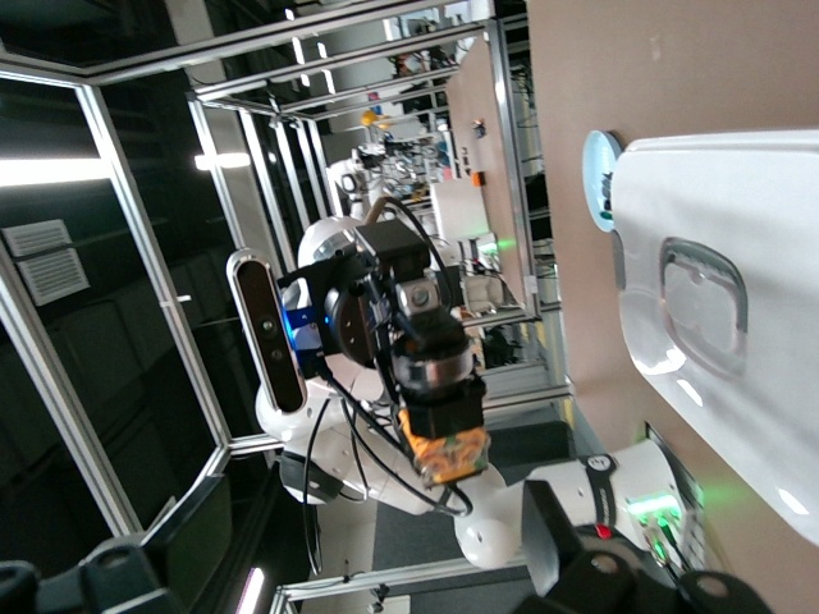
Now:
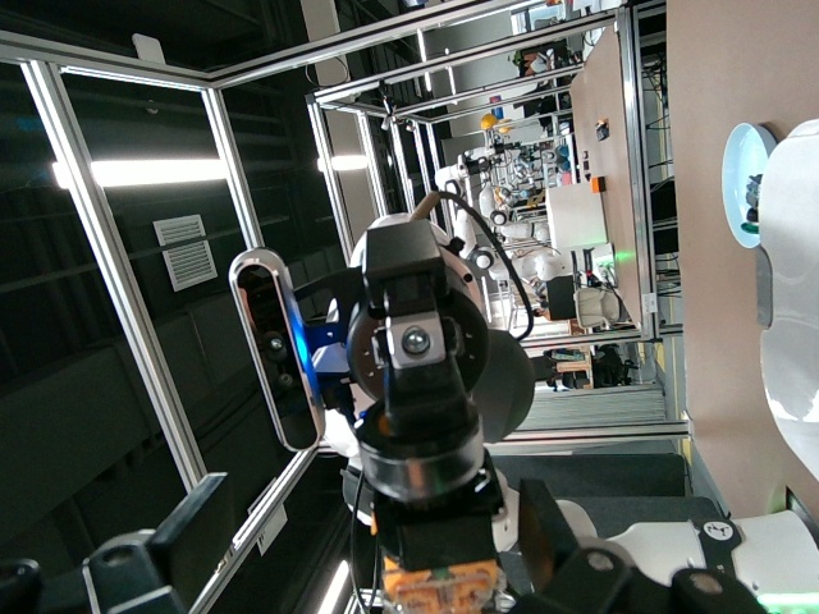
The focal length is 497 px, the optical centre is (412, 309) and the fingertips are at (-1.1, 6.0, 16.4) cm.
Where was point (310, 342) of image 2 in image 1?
[291, 323]
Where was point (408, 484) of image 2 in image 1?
[433, 378]
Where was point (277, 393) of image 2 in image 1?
[269, 366]
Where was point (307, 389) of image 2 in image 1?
[294, 361]
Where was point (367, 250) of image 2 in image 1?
[368, 239]
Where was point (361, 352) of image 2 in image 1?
[343, 324]
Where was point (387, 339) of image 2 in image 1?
[398, 298]
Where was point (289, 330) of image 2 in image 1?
[280, 313]
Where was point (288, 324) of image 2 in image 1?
[279, 308]
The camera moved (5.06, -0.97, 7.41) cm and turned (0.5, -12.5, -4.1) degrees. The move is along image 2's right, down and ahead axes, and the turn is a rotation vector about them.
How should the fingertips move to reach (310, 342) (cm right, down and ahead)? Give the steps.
In image 1: (291, 323)
Lens distortion: small
Without the rotation = (291, 323) rotated by (-0.5, 12.5, 4.1) degrees = (401, 322)
Shift in x = 401 - 310 = 91 px
Pixels from centre = 401 - 412 = -11 px
Depth = (focal length × move right - pixels from centre × move ahead) / shift = (497 × 5.06 - (-11) × 7.41) / 91 = (2514.82 - (-81.51)) / 91 = 2596.33 / 91 = 28.5 cm
Right of the camera = (x - centre x) × depth / focal length = (310 - 412) × 28.5 / 497 = -5.8 cm
Down from the camera = (y - centre y) × depth / focal length = (342 - 309) × 28.5 / 497 = 1.9 cm
From the fingertips = (right, down, depth) - fingertips = (-5.8, 1.9, 28.5) - (-1.1, 6.0, 16.4) = (-4.7, -4.1, 12.1) cm
Between the fingers? no
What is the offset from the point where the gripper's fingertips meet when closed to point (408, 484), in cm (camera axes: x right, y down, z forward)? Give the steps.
In image 1: (433, 378)
Lens distortion: small
Without the rotation = (433, 378) rotated by (-0.5, 12.5, 4.1) degrees = (539, 390)
Shift in x = 539 - 408 = 131 px
Pixels from centre = 539 - 412 = 127 px
Depth = (focal length × move right - pixels from centre × move ahead) / shift = (497 × 5.06 - 127 × 7.41) / 131 = (2514.82 - 941.07) / 131 = 1573.75 / 131 = 12.0 cm
Right of the camera = (x - centre x) × depth / focal length = (408 - 412) × 12.0 / 497 = -0.1 cm
Down from the camera = (y - centre y) × depth / focal length = (484 - 309) × 12.0 / 497 = 4.2 cm
From the fingertips = (right, down, depth) - fingertips = (-0.1, 4.2, 12.0) - (-1.1, 6.0, 16.4) = (1.0, -1.8, -4.4) cm
Between the fingers? no
